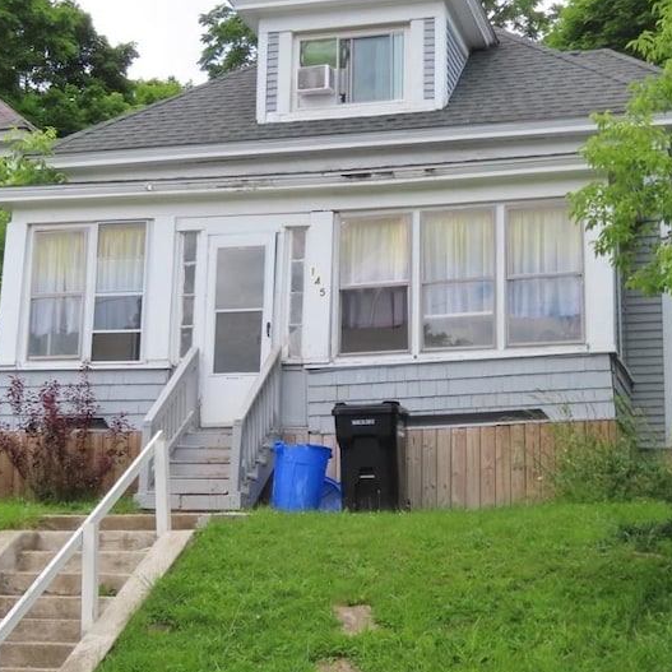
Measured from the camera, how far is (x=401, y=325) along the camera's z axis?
1415cm

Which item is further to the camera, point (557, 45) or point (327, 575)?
point (557, 45)

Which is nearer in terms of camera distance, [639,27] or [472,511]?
[472,511]

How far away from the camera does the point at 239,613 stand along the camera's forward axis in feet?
28.9

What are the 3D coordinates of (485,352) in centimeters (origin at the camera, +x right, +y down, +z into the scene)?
(160, 18, 1375)

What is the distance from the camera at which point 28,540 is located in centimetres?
1108

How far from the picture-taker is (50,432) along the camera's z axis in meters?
13.8

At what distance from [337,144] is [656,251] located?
775 centimetres

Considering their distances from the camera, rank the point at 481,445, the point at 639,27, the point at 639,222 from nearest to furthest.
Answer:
the point at 639,222 < the point at 481,445 < the point at 639,27

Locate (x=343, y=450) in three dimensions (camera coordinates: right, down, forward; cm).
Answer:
(8, 114, 1274)

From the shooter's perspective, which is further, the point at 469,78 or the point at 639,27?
the point at 639,27

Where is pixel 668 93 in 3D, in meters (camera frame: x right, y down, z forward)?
(2.40, -1.75, 9.21)

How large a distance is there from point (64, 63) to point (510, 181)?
25.3m

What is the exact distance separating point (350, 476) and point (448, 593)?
384 cm

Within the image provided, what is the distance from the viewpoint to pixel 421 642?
26.9 ft

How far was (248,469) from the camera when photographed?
13006mm

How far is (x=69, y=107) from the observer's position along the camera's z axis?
34.2 m

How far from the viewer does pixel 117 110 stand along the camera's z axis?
3475 cm

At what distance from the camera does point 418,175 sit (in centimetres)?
1403

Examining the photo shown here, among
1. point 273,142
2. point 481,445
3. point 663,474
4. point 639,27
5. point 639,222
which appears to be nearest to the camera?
point 663,474

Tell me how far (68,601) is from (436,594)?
3.02 metres

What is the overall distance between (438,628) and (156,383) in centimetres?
692

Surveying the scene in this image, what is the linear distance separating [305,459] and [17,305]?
4.44 metres
